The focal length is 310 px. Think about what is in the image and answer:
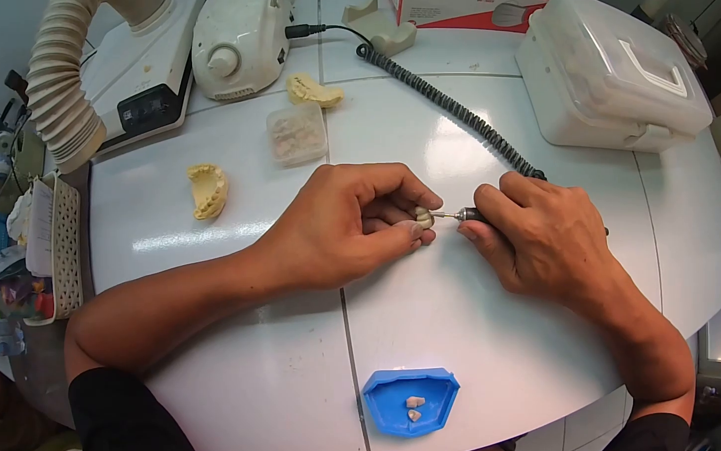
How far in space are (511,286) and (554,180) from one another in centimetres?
15.1

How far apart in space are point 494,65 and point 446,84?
0.08 m

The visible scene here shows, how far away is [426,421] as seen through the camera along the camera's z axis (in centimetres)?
23.4

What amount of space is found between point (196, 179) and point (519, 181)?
30.1 cm

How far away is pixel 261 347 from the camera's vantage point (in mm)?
257

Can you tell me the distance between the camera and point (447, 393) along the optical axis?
0.780 feet

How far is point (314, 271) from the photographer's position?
0.20m

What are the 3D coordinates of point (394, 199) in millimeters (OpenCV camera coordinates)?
(28, -22, 253)

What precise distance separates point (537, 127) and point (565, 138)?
36mm

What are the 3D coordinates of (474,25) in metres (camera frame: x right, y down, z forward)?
(0.139, -0.255, 0.306)

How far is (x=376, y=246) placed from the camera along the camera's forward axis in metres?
0.21

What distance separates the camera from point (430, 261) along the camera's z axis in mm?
265

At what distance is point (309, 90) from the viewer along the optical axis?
0.29 m

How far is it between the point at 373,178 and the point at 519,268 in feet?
0.44

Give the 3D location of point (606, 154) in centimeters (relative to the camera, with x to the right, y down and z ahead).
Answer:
(31.3, -9.2, 28.9)

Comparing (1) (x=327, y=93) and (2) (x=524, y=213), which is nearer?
(2) (x=524, y=213)

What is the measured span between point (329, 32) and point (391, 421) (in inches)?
16.86

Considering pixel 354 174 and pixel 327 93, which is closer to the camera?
pixel 354 174

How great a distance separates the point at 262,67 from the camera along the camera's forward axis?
27.6 cm

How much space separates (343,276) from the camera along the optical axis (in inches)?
8.20
